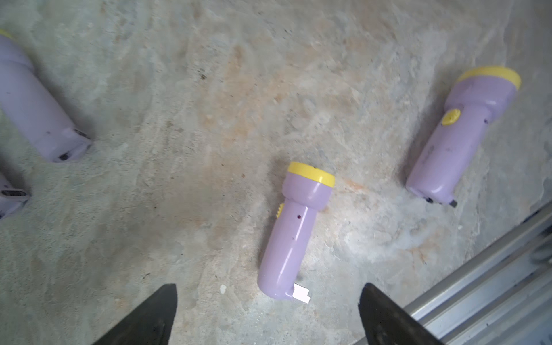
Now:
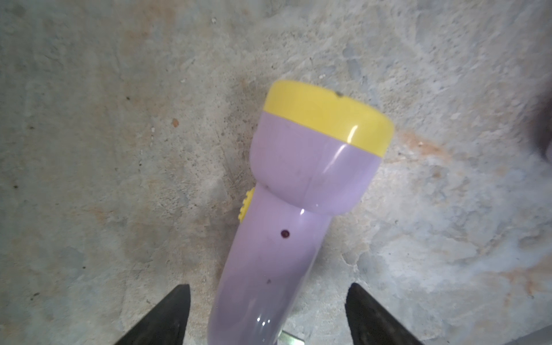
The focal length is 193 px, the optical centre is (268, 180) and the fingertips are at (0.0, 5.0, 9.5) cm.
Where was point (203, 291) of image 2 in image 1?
[249, 267]
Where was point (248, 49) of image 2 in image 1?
[277, 146]
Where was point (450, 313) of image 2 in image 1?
[386, 275]
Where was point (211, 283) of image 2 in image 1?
[254, 262]
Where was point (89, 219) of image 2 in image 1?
[191, 225]
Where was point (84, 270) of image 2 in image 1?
[181, 256]
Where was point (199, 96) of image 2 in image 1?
[255, 164]
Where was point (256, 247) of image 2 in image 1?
[286, 224]
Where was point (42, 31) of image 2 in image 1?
[189, 137]
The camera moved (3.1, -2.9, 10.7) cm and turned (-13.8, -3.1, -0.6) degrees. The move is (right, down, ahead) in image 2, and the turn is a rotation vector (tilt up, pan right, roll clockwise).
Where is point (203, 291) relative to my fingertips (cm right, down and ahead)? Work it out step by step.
In image 1: (249, 267)
Lens distortion: small
Without the rotation = (249, 267) rotated by (13.8, 3.1, 0.6) degrees = (260, 215)
Parallax in y = 215 - 291 = -76 px
Pixels from centre = 215 - 180 = 35 px
Depth = (focal length * move down - pixels from centre * move ahead) / parallax = (193 * (-2.9) - 35 * 10.7) / (-76) = (-559.7 - 374.5) / (-76) = -934.2 / (-76) = 12.3 cm
Right of the camera: about -4.1 cm
Down from the camera: about 6.5 cm
From the fingertips = (right, down, depth) - fingertips = (-4.1, 6.5, 12.3) - (0.0, 5.0, 9.5) = (-4.1, 1.5, 2.8) cm
If I closed now, would that point be between the fingertips? no
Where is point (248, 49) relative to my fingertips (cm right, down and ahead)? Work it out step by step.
In image 1: (277, 146)
Lens distortion: small, but non-square pixels can throw off triangulation
Estimated depth: about 8.9 cm
Right of the camera: about -0.9 cm
Down from the camera: about -5.7 cm
From the fingertips = (right, down, depth) - fingertips = (-0.9, -5.7, 8.9) - (0.0, 5.0, 9.5) = (-0.9, -10.7, -0.6) cm
If I closed now, would that point be between the fingertips? no
